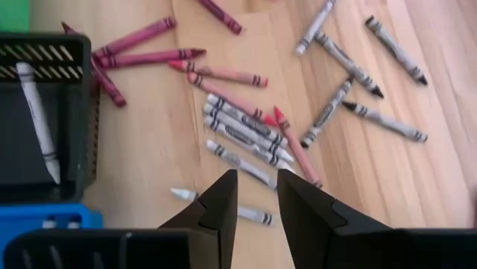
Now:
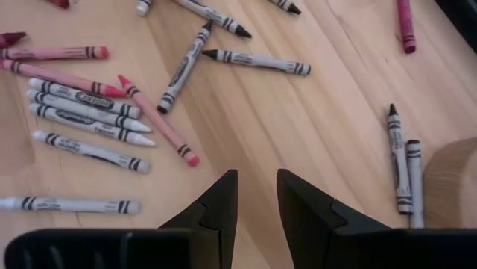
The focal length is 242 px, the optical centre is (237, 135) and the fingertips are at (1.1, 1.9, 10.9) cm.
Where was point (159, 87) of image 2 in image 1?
[303, 124]
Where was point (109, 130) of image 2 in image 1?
[265, 154]
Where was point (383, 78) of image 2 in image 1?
out of view
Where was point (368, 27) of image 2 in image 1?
out of view
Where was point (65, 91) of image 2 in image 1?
[234, 112]
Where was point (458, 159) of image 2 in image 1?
out of view
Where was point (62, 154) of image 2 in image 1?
[221, 163]
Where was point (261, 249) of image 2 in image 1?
out of view
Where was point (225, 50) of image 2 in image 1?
[361, 105]
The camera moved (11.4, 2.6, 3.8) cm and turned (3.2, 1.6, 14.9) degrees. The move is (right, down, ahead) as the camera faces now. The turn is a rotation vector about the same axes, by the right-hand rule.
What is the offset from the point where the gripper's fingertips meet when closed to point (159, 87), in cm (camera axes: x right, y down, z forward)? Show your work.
In image 1: (303, 124)
Lens distortion: small
Without the rotation = (303, 124) rotated by (-3.2, -1.6, -14.9) degrees = (292, 122)
Parallax in x = 292 - 159 = 133 px
Pixels from centre = 292 - 237 = 55 px
Depth = (focal length * move right - pixels from centre * move ahead) / parallax = (242 * 11.4 - 55 * 3.8) / 133 = (2758.8 - 209) / 133 = 2549.8 / 133 = 19.2 cm
Right of the camera = (x - centre x) * depth / focal length = (159 - 237) * 19.2 / 242 = -6.2 cm
Down from the camera = (y - centre y) * depth / focal length = (87 - 135) * 19.2 / 242 = -3.8 cm
Offset = (right, down, depth) - fingertips = (-6.2, -3.8, 19.2) - (1.1, 1.9, 10.9) = (-7.3, -5.7, 8.3) cm
Would the fingertips close on that exact spot? no
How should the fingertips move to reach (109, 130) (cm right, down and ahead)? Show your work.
In image 1: (265, 154)
Lens distortion: small
Without the rotation = (265, 154) rotated by (-3.2, -1.6, -14.9) degrees = (264, 160)
Parallax in x = 264 - 109 = 155 px
Pixels from centre = 264 - 237 = 27 px
Depth = (focal length * move right - pixels from centre * move ahead) / parallax = (242 * 11.4 - 27 * 3.8) / 155 = (2758.8 - 102.6) / 155 = 2656.2 / 155 = 17.1 cm
Right of the camera = (x - centre x) * depth / focal length = (109 - 237) * 17.1 / 242 = -9.0 cm
Down from the camera = (y - centre y) * depth / focal length = (130 - 135) * 17.1 / 242 = -0.4 cm
Offset = (right, down, depth) - fingertips = (-9.0, -0.4, 17.1) - (1.1, 1.9, 10.9) = (-10.1, -2.3, 6.2) cm
Would the fingertips close on that exact spot? no
